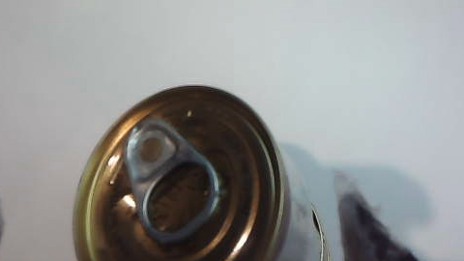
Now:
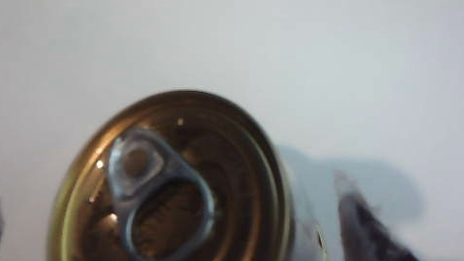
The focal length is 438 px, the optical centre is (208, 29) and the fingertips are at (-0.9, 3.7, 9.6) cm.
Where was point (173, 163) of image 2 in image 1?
[183, 149]
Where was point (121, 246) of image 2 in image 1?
[138, 222]
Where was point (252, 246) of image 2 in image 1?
[253, 219]
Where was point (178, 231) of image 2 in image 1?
[188, 208]
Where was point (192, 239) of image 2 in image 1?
[201, 214]
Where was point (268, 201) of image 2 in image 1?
[266, 181]
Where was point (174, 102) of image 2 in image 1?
[183, 96]
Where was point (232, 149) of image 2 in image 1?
[235, 137]
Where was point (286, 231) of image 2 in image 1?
[281, 206]
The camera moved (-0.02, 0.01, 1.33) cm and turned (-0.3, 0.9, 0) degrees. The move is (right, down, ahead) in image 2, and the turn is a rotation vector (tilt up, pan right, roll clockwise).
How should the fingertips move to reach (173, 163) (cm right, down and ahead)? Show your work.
In image 1: (183, 149)
Lens distortion: small
With the camera's turn undone = (183, 149) rotated by (0.3, -0.9, 0) degrees = (176, 147)
Disparity in y = 147 - 163 = -16 px
Pixels from centre = 147 - 29 = 118 px
Depth = (focal length × move down - pixels from centre × move ahead) / disparity = (438 × 0.01 - 118 × 1.33) / (-16) = (4.38 - 156.94) / (-16) = -152.56 / (-16) = 9.5 cm
Right of the camera = (x - centre x) × depth / focal length = (173 - 208) × 9.5 / 438 = -0.8 cm
Down from the camera = (y - centre y) × depth / focal length = (163 - 29) × 9.5 / 438 = 2.9 cm
From the fingertips = (right, down, depth) - fingertips = (-0.8, 2.9, 9.5) - (-0.9, 3.7, 9.6) = (0.1, -0.8, -0.1) cm
Would closing now pinch that exact spot? yes
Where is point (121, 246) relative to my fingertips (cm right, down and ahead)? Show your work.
In image 1: (138, 222)
Lens distortion: small
With the camera's turn undone = (138, 222) rotated by (0.3, -0.9, 0) degrees = (131, 220)
Disparity in y = 220 - 246 = -26 px
Pixels from centre = 220 - 29 = 191 px
Depth = (focal length × move down - pixels from centre × move ahead) / disparity = (438 × 0.01 - 191 × 1.33) / (-26) = (4.38 - 254.03) / (-26) = -249.65 / (-26) = 9.6 cm
Right of the camera = (x - centre x) × depth / focal length = (121 - 208) × 9.6 / 438 = -1.9 cm
Down from the camera = (y - centre y) × depth / focal length = (246 - 29) × 9.6 / 438 = 4.8 cm
From the fingertips = (right, down, depth) - fingertips = (-1.9, 4.8, 9.6) - (-0.9, 3.7, 9.6) = (-1.0, 1.1, 0.0) cm
Would closing now pinch that exact spot? yes
